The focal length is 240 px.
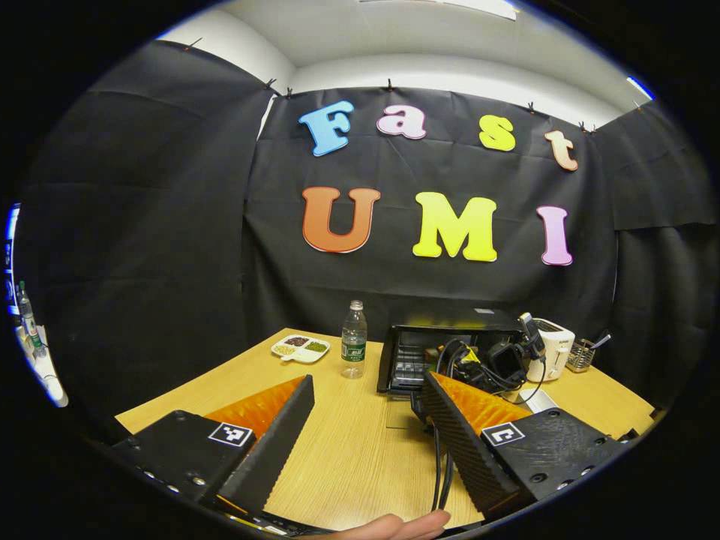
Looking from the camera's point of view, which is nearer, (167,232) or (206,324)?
(167,232)

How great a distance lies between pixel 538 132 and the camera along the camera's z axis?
0.737 metres

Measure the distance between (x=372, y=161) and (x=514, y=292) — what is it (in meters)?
0.848

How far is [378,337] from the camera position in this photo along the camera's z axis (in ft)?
3.039

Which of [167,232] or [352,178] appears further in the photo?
[352,178]

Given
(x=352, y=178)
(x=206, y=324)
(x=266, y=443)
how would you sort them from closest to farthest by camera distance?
(x=266, y=443), (x=206, y=324), (x=352, y=178)

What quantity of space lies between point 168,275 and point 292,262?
49.8 cm

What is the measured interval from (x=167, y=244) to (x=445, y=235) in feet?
3.317

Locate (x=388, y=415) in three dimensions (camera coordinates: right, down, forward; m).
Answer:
(0.052, 0.327, 0.390)

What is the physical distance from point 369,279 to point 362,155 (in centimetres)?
59.7

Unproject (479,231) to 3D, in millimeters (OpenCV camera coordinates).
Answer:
(480, -180, 871)

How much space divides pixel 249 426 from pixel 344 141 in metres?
1.120

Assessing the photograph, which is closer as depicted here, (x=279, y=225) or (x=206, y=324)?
(x=206, y=324)

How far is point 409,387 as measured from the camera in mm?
457

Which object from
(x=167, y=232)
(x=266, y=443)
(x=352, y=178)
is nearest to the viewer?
(x=266, y=443)

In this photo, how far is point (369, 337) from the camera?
92.7cm

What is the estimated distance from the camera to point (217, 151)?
2.285ft

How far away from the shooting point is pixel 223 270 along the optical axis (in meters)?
0.838

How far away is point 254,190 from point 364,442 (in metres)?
1.076

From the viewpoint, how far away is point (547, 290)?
2.526 ft

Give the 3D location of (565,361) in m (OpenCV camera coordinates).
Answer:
(0.526, 0.265, 0.403)

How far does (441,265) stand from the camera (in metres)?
0.893

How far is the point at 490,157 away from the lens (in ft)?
2.788
